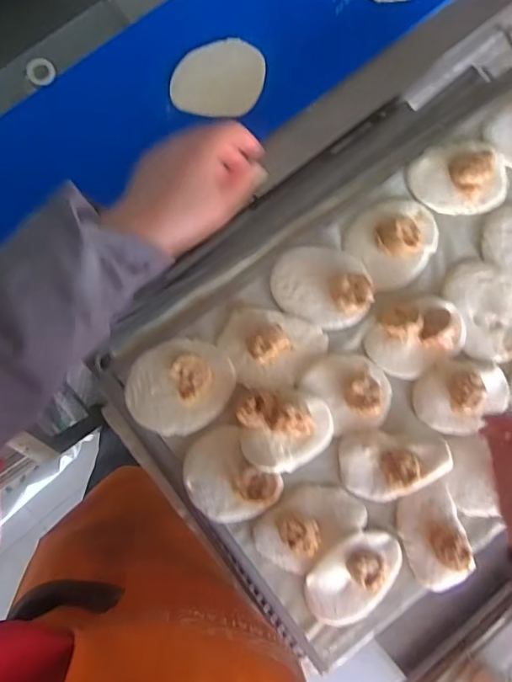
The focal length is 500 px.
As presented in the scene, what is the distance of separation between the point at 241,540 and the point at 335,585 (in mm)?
111

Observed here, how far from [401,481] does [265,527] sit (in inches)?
5.90

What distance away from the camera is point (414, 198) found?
548 millimetres

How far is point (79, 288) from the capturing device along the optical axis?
0.336 metres

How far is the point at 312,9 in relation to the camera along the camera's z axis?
2.037ft

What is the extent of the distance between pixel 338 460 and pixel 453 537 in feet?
0.476

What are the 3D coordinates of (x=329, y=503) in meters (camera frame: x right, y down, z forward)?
(0.078, 0.172, 0.530)

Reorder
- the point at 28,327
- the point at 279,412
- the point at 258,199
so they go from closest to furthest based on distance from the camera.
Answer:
the point at 28,327 < the point at 279,412 < the point at 258,199

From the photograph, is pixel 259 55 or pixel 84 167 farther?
pixel 84 167

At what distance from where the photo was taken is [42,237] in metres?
0.335

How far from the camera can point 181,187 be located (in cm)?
38.7

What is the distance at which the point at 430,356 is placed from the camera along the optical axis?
1.762ft

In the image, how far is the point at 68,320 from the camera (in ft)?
1.125

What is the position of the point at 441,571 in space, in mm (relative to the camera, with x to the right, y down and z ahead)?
(198, 245, 531)

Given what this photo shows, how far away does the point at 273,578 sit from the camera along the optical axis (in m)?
0.526

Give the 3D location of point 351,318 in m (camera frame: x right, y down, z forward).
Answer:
(0.103, -0.024, 0.538)

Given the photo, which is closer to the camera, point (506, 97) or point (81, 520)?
point (506, 97)

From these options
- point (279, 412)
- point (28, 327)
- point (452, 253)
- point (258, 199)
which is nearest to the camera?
point (28, 327)

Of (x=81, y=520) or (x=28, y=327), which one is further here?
(x=81, y=520)

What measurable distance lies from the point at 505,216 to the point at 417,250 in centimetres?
11.1

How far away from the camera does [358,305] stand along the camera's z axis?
51.9 centimetres

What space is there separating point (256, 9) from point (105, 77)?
20.4cm

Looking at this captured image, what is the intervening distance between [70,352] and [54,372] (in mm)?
18
